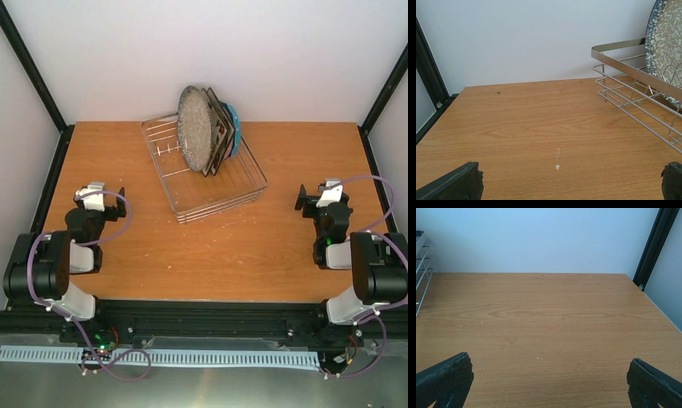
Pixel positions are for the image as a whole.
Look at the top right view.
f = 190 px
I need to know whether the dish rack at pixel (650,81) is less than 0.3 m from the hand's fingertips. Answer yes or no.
Yes
